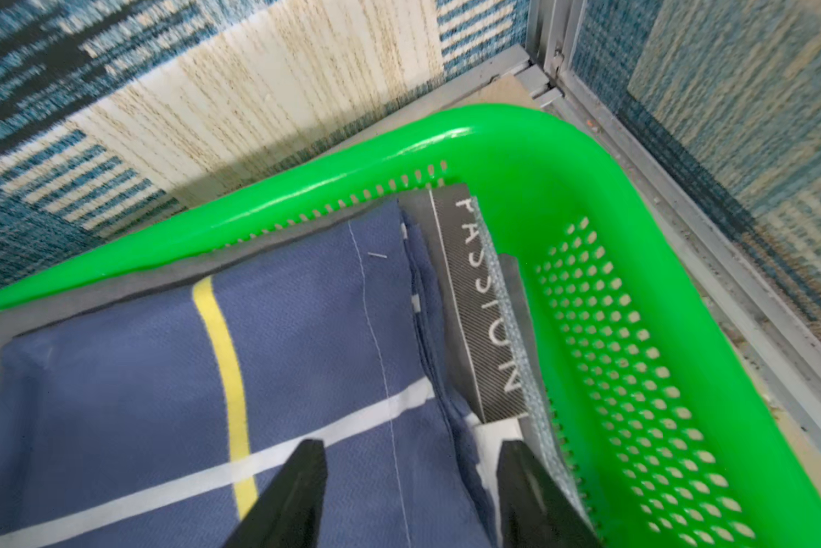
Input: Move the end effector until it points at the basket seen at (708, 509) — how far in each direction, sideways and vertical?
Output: right by 4.5 in and down by 2.2 in
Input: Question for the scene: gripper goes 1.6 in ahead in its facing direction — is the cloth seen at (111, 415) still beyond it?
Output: yes
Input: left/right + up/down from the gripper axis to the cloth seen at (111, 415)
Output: left by 5.5 in and down by 2.0 in
